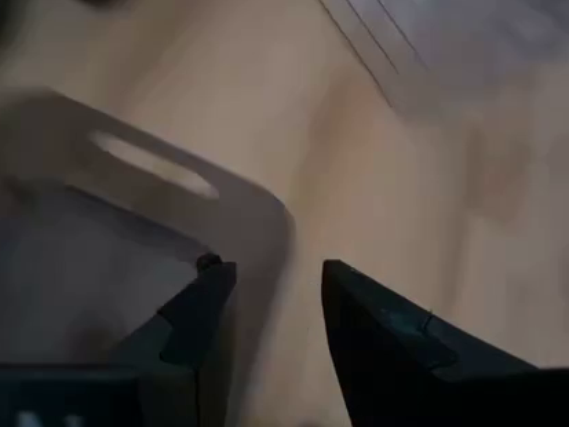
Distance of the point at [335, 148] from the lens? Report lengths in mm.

317

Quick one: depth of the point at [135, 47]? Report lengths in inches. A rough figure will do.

11

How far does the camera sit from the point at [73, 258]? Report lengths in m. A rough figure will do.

0.22

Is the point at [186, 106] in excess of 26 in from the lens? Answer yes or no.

No.

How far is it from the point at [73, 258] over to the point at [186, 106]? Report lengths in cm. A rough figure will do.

12

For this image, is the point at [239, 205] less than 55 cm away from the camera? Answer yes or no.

Yes.

